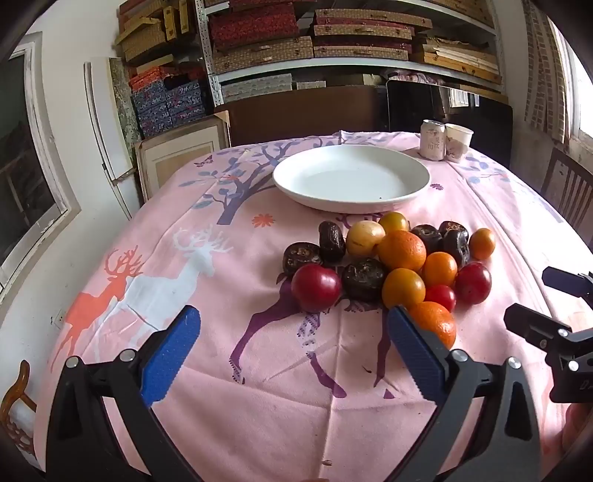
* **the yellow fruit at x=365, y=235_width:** 29 millimeters
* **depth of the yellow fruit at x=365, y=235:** 209 millimeters
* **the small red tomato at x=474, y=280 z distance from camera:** 151 millimeters
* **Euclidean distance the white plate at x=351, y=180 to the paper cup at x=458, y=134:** 305 millimeters
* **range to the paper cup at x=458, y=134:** 368 millimeters
